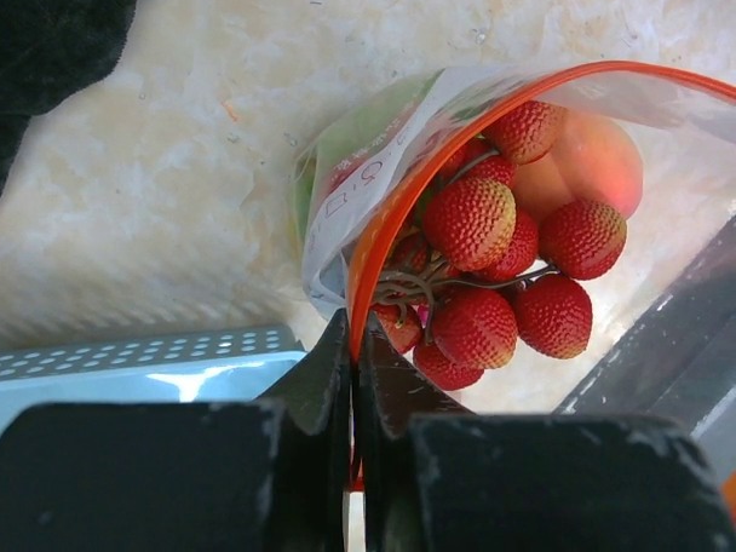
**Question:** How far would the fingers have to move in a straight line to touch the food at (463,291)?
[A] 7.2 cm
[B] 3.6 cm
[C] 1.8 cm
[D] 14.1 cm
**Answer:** [A]

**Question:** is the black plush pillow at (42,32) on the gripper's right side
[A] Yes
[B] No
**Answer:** [B]

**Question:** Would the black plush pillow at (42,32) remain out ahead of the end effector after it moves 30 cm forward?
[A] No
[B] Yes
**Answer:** [A]

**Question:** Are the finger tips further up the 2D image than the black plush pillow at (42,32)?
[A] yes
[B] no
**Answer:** [B]

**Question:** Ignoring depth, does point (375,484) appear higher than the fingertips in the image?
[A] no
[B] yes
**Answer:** [A]

